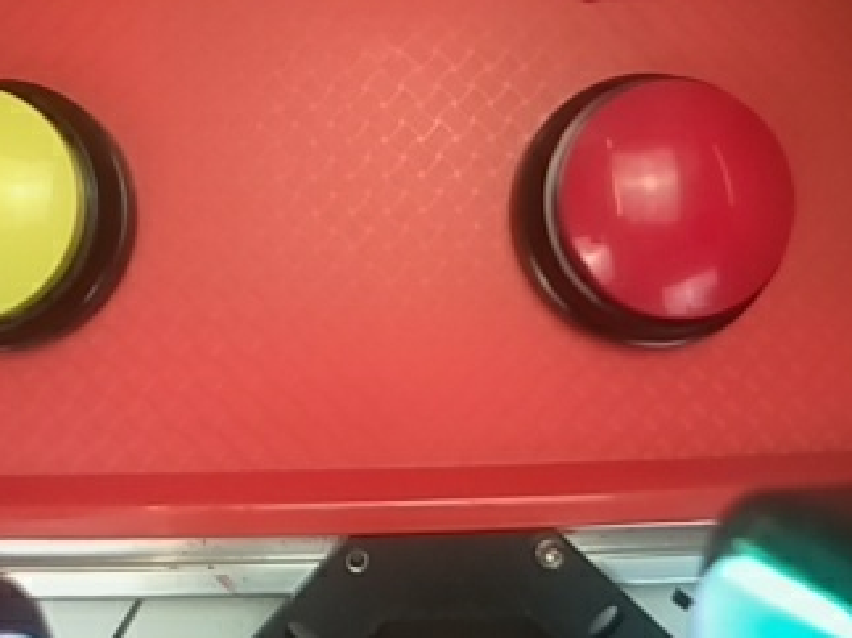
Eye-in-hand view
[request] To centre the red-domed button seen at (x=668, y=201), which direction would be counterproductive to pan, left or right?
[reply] left
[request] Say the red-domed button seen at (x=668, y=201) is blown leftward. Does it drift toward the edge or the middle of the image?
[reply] the middle
